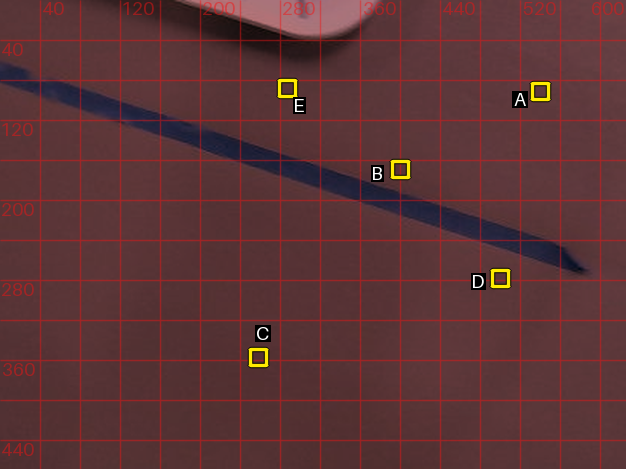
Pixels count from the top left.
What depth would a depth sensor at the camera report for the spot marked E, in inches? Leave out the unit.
12.9

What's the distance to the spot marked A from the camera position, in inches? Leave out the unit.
12.4

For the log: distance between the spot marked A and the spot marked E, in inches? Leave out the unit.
4.5

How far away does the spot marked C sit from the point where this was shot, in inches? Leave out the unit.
12.8

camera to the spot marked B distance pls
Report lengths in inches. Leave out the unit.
12.6

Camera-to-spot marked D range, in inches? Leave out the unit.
12.3

